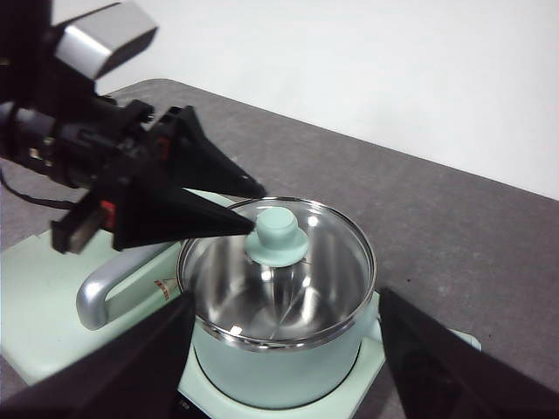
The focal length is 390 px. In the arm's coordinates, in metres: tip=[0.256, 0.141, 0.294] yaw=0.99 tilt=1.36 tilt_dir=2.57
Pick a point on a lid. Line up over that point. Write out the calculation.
Lid: pixel (278, 262)
Spot straight below the gripper: below the image
Error right in the image: about -0.010 m
Error up in the image: about 0.130 m
Image right, in the arm's axes = (cos(yaw), sin(yaw)) = (cos(0.99), sin(0.99)) = (0.549, 0.836)
Image up, in the arm's axes = (-sin(yaw), cos(yaw)) = (-0.836, 0.549)
Move = error right * image right + error up * image up = -0.010 * (0.549, 0.836) + 0.130 * (-0.836, 0.549) = (-0.114, 0.063) m
Goal = tip + move = (0.256, 0.141) + (-0.114, 0.063) = (0.142, 0.204) m
Length of the move = sqrt((-0.114)^2 + 0.063^2) = 0.130 m
Already lined up (within 0.02 m)? 0.130 >= 0.02, so no
